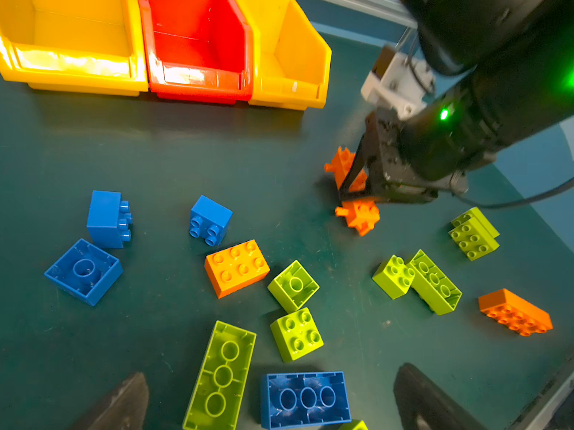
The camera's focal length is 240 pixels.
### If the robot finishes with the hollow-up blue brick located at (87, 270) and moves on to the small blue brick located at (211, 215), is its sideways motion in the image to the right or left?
right

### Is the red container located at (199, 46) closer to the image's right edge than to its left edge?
no

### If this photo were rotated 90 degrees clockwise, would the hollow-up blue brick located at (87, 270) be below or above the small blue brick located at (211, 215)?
above

